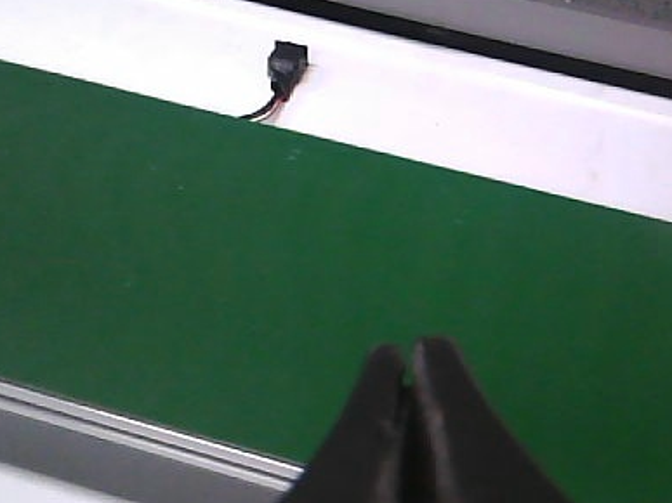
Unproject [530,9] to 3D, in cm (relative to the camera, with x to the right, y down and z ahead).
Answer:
(11.7, -14.6, 49.9)

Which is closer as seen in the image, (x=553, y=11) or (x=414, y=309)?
(x=414, y=309)

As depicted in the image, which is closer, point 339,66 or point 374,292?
point 374,292

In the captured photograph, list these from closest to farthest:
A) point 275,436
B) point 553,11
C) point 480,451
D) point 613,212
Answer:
point 480,451, point 275,436, point 613,212, point 553,11

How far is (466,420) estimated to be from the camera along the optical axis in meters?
0.090

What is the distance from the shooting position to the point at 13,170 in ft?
1.208

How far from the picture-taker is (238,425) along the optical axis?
0.974 feet

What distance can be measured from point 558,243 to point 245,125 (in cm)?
14.8

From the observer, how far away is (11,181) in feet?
1.196

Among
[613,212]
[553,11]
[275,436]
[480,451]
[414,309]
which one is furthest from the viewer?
[553,11]

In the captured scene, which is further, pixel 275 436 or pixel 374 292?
pixel 374 292

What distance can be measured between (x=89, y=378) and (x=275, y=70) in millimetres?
249

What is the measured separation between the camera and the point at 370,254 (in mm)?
343

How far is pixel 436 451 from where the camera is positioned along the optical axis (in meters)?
0.086

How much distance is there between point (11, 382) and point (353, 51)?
1.000 feet

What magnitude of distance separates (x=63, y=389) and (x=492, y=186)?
0.609 feet

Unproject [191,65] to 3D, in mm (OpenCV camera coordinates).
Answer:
(-87, -113, 519)

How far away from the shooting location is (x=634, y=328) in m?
0.322

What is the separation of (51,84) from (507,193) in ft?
0.701

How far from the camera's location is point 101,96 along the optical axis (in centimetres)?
39.5

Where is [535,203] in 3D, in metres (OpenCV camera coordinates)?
(0.085, -0.020, 0.359)

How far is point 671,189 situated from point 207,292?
0.888 feet

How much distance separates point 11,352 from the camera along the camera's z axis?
1.030 ft
